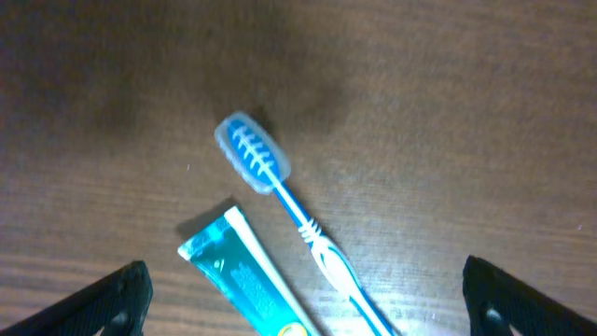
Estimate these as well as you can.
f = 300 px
| the blue-and-white toothbrush at (256, 155) side relative to gripper (left/right) | Left |
| camera-to-teal toothpaste tube at (222, 250) distance | 5.7 inches |
| lateral correction for the teal toothpaste tube at (222, 250) | Left |
| Wrist-cam up/down from the gripper axis toward the blue-and-white toothbrush at (256, 155) | Up |
